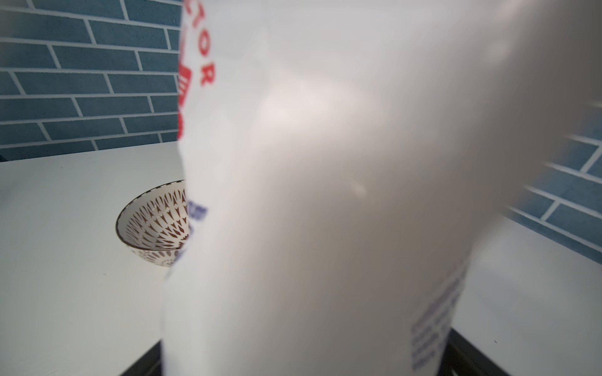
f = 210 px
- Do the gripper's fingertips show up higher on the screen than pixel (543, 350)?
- Yes
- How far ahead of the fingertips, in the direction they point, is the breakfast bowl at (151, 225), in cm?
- Around 13.3cm
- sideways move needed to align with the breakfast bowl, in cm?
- Left: 17.2cm
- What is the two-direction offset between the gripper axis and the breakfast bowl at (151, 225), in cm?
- Left: 17.2cm; down: 4.6cm
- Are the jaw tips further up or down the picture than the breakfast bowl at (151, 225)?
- Down
